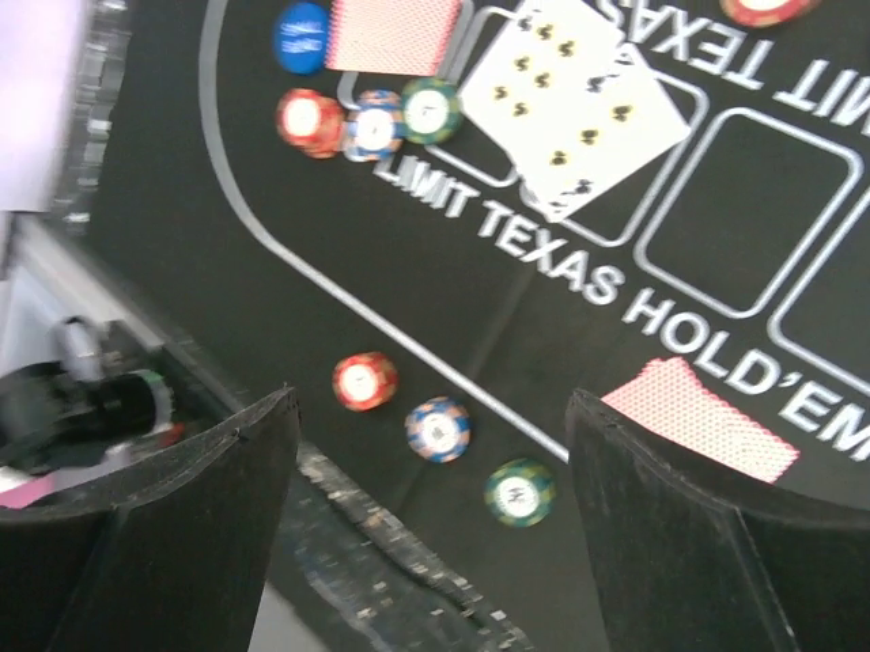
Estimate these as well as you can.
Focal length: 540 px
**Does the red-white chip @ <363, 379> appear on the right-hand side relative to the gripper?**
No.

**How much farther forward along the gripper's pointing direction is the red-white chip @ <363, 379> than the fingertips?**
About 141 millimeters along the axis.

